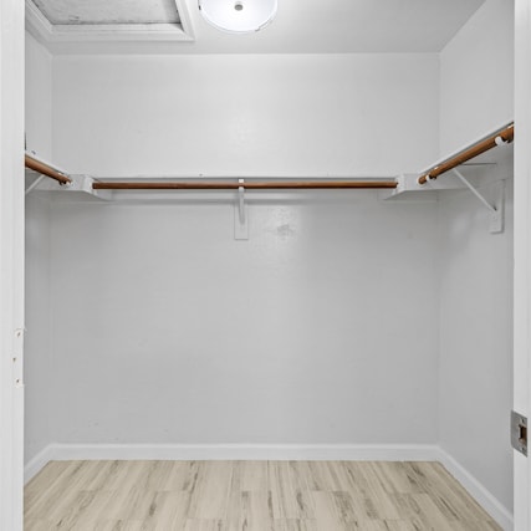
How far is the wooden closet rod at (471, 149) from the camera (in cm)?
177.2
